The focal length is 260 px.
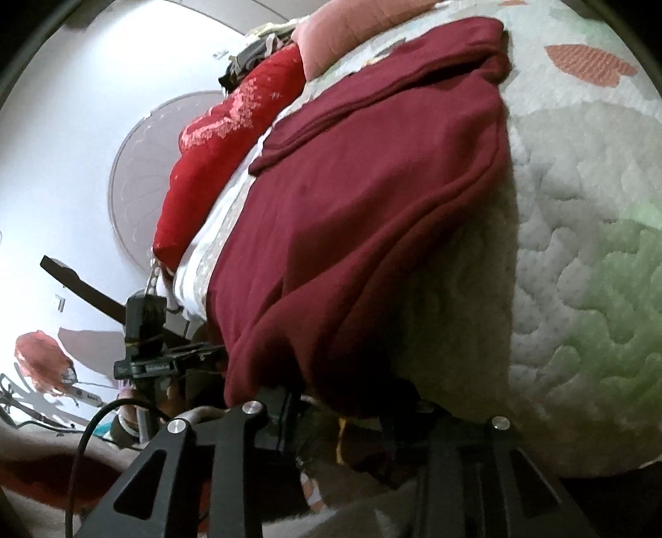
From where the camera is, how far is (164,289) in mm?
682

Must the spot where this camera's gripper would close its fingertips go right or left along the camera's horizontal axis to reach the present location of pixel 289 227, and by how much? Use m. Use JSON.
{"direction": "left", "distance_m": 0.037}

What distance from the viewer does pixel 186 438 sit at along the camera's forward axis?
62mm

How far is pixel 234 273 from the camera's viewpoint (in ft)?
0.911

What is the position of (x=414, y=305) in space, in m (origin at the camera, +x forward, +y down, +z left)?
(0.116, 0.005, -0.038)

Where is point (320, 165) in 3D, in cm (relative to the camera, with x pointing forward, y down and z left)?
(21.9, -12.1, 1.1)

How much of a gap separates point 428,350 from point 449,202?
65 millimetres

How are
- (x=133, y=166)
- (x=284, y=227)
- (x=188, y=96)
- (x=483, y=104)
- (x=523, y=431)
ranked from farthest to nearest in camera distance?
(x=188, y=96), (x=133, y=166), (x=284, y=227), (x=483, y=104), (x=523, y=431)

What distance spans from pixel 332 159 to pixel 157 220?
1476 millimetres

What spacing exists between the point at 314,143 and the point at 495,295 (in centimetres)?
26.0

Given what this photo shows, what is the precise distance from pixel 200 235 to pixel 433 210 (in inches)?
24.28

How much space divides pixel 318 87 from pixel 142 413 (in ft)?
2.314

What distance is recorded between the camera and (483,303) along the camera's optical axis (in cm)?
9.1

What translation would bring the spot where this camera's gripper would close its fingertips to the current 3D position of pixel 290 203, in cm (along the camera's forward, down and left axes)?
(9.5, -12.0, 4.0)

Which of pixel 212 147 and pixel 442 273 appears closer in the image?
pixel 442 273

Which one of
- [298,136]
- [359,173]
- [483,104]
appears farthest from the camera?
[298,136]

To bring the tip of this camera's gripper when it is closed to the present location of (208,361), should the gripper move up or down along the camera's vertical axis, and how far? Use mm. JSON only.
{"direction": "down", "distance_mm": 43}

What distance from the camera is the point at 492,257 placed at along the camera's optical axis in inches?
3.62

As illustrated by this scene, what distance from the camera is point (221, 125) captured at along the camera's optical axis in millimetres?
546

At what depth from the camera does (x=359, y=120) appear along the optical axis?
198 mm

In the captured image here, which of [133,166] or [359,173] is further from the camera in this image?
[133,166]

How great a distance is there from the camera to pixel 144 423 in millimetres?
230

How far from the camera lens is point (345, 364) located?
90 mm

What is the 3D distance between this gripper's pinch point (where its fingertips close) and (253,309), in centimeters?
11.1

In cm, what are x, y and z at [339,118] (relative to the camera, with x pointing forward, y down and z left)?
(23.1, -19.1, -0.7)

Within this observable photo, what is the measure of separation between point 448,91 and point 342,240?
140 mm

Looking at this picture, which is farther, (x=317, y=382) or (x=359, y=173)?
(x=359, y=173)
